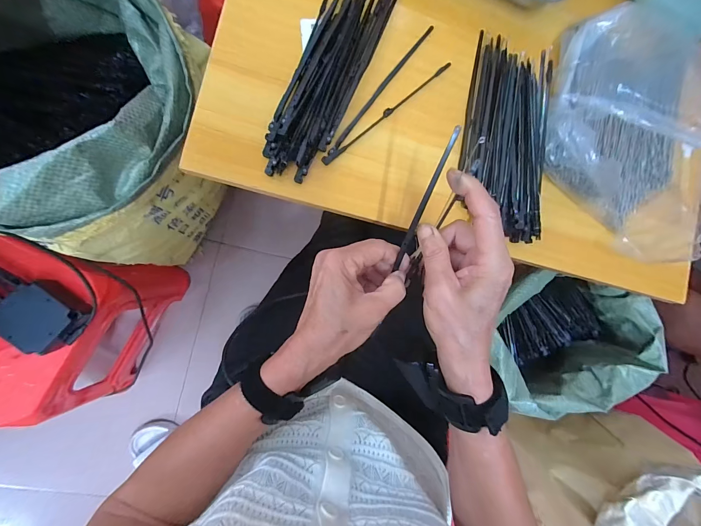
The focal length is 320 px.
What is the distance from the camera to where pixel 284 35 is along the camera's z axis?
0.309 meters

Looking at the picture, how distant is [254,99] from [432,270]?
0.230 meters

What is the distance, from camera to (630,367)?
1.880ft

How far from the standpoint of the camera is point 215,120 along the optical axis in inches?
11.55

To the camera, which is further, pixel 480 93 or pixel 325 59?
pixel 480 93

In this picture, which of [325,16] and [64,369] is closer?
[325,16]

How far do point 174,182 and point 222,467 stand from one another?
1.385 feet

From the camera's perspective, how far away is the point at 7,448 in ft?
2.254

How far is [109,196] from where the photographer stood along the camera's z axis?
375 millimetres

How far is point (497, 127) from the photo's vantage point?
333 mm

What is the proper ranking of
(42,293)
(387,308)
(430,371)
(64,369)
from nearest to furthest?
(387,308), (430,371), (42,293), (64,369)

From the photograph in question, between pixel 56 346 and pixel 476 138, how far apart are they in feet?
1.949

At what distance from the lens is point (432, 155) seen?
32.6 centimetres

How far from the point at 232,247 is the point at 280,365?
61.4 cm

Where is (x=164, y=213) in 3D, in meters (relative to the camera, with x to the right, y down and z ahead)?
(-0.309, -0.081, 0.526)

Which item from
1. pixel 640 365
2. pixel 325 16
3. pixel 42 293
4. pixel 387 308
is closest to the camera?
pixel 387 308

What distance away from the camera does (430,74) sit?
0.332m

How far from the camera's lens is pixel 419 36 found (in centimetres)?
33.1

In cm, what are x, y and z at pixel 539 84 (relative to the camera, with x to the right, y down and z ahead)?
(19.8, -18.8, 33.3)

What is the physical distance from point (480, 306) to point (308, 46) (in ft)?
0.938

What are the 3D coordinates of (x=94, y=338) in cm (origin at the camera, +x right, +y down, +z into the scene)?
(-40.4, 11.9, 50.2)

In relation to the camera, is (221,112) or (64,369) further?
(64,369)

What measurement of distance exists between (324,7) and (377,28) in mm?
56
